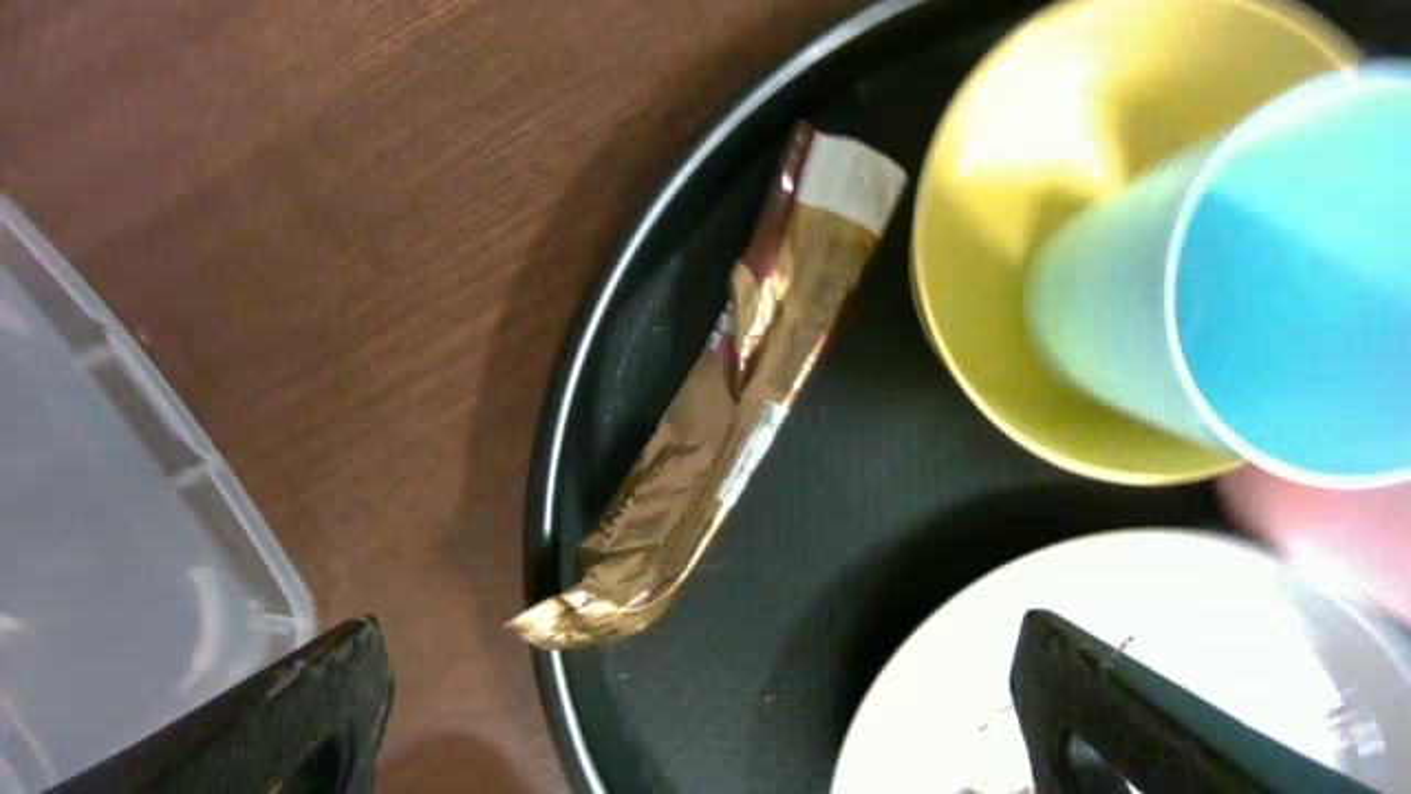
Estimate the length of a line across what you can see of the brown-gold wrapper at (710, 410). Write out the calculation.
True size: about 16.0 cm
Endpoints: (574, 644), (864, 147)
Apparent size = sqrt((864 - 574)^2 + (644 - 147)^2) = 575 px
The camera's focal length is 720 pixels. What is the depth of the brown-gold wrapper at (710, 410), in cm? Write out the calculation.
Distance = focal length * true size / apparent size = 720 * 16.0 / 575 = 20.0 cm
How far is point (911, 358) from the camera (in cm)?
22.3
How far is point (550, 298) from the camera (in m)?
0.227
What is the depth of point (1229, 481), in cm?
20.7
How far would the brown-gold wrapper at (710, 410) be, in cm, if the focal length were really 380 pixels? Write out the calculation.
Distance = focal length * true size / apparent size = 380 * 16.0 / 575 = 10.6 cm
